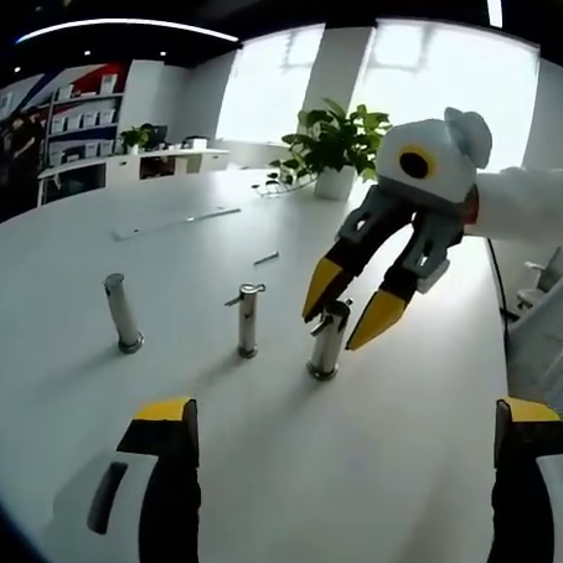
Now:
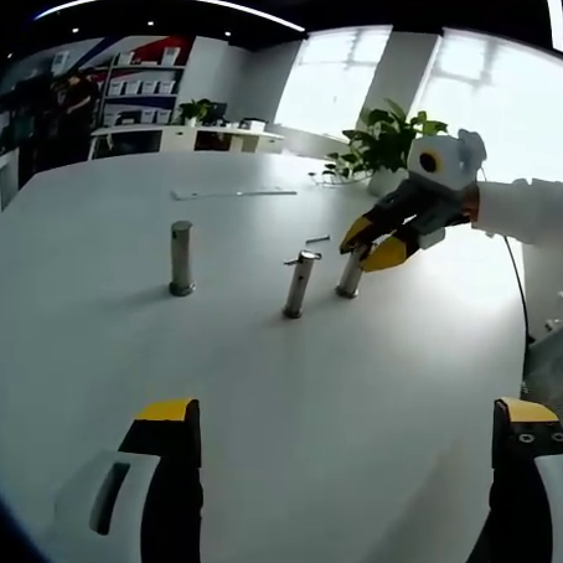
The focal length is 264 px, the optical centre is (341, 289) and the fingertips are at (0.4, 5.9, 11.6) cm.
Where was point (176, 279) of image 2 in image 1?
[122, 337]
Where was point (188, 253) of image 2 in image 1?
[127, 308]
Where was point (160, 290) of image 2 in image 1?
[109, 350]
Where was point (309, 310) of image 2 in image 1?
[263, 344]
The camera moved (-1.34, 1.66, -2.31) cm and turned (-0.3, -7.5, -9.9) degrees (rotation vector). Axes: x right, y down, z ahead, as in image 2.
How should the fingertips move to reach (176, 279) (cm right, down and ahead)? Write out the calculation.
In image 1: (122, 337)
Lens distortion: too large to triangulate
Depth by eye ≈ 20.3 cm
Right of the camera ≈ -14.8 cm
Down from the camera ≈ -0.9 cm
Offset = (right, down, depth) - fingertips = (-14.8, -0.9, 20.3) - (0.4, 5.9, 11.6) = (-15.2, -6.8, 8.7) cm
Between the fingers? no
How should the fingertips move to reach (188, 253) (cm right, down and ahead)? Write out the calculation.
In image 1: (127, 308)
Lens distortion: noticeable, but triangulation still works here
Corrected for the turn = (127, 308) rotated by (0.3, 7.5, 9.9) degrees = (179, 274)
Disparity in y = 274 - 253 = 21 px
Pixels from centre = 274 - 289 = -15 px
Depth = (focal length · move down - pixels from centre · move ahead) / disparity = (264 · 1.66 - (-15) · (-2.31)) / 21 = (438.24 - 34.65) / 21 = 403.59 / 21 = 19.2 cm
Right of the camera ≈ -12.7 cm
Down from the camera ≈ -3.0 cm
Offset = (right, down, depth) - fingertips = (-12.7, -3.0, 19.2) - (0.4, 5.9, 11.6) = (-13.1, -8.9, 7.6) cm
Between the fingers? no
